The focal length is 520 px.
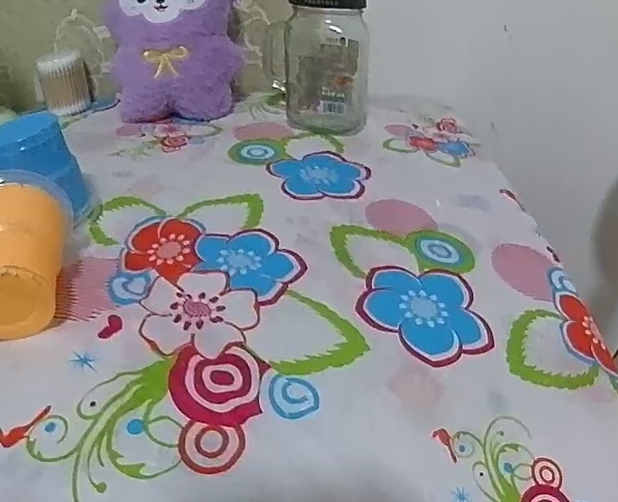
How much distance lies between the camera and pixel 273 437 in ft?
0.706

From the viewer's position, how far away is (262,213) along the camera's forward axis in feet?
1.221

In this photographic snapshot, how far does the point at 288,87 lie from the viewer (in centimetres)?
50.5

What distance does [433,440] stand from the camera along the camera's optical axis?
0.726 feet

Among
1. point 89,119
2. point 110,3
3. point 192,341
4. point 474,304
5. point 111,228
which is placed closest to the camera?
point 192,341

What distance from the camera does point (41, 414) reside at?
214mm

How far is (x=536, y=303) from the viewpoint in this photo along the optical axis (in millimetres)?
316

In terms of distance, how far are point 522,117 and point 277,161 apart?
393 millimetres

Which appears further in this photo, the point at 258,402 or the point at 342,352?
the point at 342,352

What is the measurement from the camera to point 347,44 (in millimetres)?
462

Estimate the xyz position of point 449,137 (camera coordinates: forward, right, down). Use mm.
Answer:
(537, 151, -125)

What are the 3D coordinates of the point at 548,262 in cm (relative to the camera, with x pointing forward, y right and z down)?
(36.0, 17.8, -0.2)

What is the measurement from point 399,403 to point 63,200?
220 mm

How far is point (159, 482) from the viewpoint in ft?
0.627

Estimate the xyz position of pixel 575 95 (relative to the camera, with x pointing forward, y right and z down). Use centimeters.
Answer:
(63.2, 36.9, -23.1)

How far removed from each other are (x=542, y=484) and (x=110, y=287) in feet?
0.840

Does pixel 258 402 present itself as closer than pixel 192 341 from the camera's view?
Yes

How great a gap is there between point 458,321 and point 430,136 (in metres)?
0.294

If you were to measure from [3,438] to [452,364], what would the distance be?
0.744 feet

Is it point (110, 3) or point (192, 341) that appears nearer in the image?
point (192, 341)

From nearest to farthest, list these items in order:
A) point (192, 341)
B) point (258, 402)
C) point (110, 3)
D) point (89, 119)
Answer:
1. point (258, 402)
2. point (192, 341)
3. point (110, 3)
4. point (89, 119)

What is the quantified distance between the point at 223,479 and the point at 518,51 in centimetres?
62.5

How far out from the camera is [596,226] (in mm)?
738
